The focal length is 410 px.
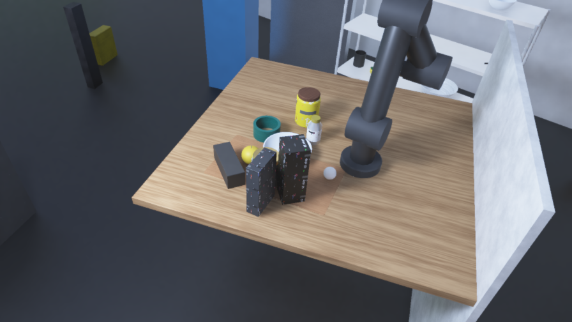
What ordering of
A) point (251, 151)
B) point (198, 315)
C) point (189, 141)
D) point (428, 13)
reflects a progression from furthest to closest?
point (198, 315) > point (189, 141) > point (251, 151) > point (428, 13)

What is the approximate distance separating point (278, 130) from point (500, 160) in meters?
0.678

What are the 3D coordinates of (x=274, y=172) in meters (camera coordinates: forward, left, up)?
(1.153, 0.033, -0.033)

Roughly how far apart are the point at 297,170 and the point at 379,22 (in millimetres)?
452

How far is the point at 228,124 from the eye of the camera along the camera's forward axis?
1.480 m

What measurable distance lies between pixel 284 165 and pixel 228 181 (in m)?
0.204

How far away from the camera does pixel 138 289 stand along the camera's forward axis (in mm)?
1870

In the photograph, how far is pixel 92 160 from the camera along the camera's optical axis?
248.8 centimetres

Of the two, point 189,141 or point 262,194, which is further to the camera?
point 189,141

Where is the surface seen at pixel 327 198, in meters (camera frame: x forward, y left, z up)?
(1.232, -0.125, -0.111)

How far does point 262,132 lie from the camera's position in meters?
1.386

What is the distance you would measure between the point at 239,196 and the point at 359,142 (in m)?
0.395

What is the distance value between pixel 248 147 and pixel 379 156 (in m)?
0.422

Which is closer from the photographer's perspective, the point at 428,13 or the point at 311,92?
the point at 428,13

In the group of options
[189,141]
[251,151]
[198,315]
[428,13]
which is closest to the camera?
[428,13]

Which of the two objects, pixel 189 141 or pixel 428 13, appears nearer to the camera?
pixel 428 13

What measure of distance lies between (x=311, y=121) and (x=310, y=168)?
16.0 cm

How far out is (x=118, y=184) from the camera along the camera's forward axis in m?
2.350

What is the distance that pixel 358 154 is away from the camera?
4.194 feet

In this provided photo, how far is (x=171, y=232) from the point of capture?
212.1cm

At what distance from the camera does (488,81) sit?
4.866 ft

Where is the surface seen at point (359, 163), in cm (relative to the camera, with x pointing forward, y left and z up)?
(129.9, -22.9, -0.7)

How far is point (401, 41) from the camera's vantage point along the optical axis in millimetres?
1092
